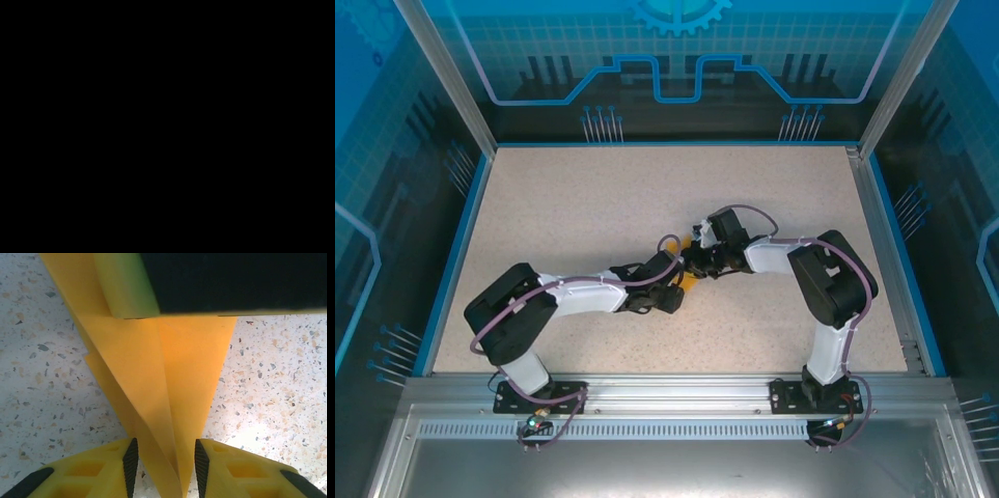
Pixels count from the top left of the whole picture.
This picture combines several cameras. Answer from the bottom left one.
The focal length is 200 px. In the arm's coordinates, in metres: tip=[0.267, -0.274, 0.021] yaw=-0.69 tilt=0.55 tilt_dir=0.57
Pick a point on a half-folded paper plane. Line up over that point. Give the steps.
Half-folded paper plane: pixel (174, 370)
Where the gripper would land: (166, 448)
Error right in the picture ≈ 0.006 m
Error up in the picture ≈ 0.037 m
Picture right, in the arm's axes = (cos(yaw), sin(yaw)) = (cos(-0.69), sin(-0.69)) = (0.771, -0.637)
Picture up, in the arm's axes = (-sin(yaw), cos(yaw)) = (0.637, 0.771)
Move = error right · picture right + error up · picture up = 0.006 · (0.771, -0.637) + 0.037 · (0.637, 0.771) = (0.028, 0.025) m
Goal = tip + move = (0.267, -0.274) + (0.028, 0.025) = (0.295, -0.249) m
Distance to move = √(0.028² + 0.025²) = 0.038 m
Lined up to begin with (within 0.02 m)? 0.038 ≥ 0.02, so no
